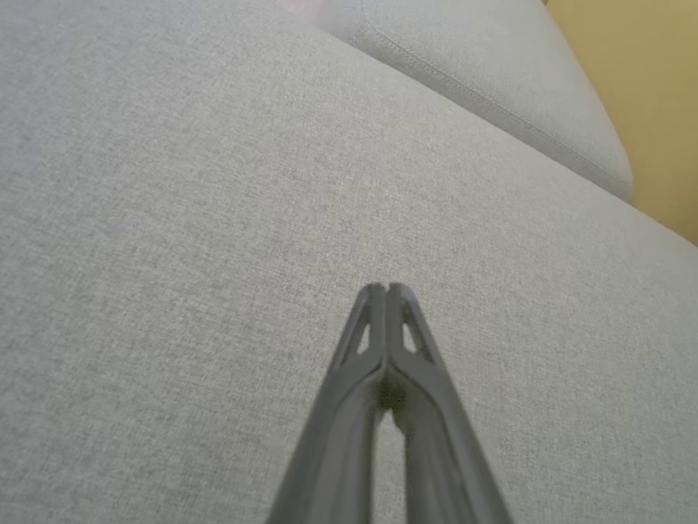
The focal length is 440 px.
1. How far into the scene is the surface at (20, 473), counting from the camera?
Around 13.9 cm.
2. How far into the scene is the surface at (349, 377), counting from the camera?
Around 7.6 cm.
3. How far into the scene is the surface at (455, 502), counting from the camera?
Around 5.6 cm.
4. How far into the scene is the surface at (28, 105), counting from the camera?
Around 21.0 cm.
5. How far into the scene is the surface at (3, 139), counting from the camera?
Around 19.5 cm.
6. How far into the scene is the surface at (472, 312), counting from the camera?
Around 24.6 cm.
